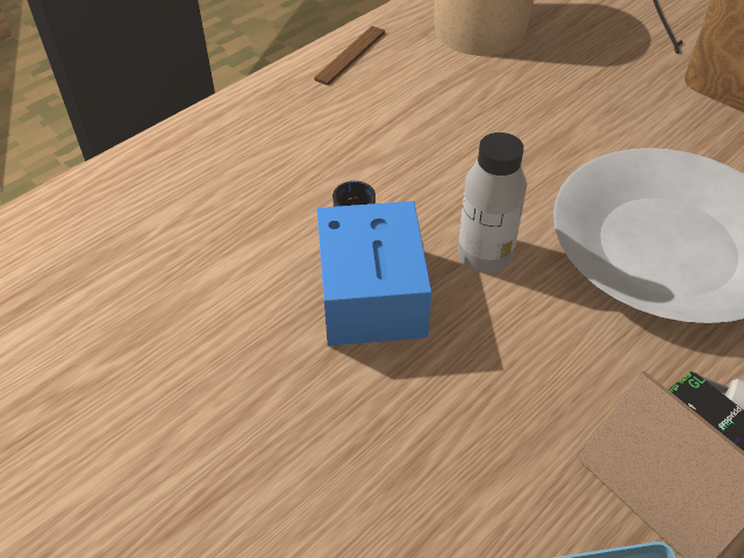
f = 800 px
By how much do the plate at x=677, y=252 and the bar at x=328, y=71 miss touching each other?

~254 mm

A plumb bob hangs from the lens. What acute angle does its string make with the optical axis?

~41°

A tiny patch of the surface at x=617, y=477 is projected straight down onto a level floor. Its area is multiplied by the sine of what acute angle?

~32°

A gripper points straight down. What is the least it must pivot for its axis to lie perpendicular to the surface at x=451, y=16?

~86°

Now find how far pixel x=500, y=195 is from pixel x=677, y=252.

~165 mm

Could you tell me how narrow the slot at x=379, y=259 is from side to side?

~7 mm

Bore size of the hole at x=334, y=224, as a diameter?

~9 mm

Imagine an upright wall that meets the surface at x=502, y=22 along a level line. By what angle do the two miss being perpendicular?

~86°

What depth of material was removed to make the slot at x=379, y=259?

~4 mm

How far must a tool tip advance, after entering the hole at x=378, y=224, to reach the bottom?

~4 mm

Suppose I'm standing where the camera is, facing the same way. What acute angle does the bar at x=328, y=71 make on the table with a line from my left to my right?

~58°

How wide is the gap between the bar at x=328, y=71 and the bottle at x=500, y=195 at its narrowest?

~231 mm

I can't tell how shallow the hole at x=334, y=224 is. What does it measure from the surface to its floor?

~6 mm

